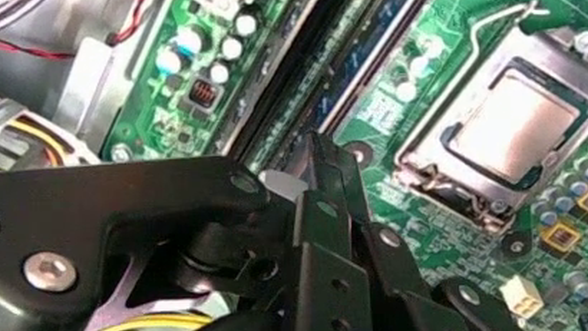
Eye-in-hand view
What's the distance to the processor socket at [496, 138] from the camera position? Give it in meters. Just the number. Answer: 0.192
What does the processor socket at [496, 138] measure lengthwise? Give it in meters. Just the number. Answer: 0.067
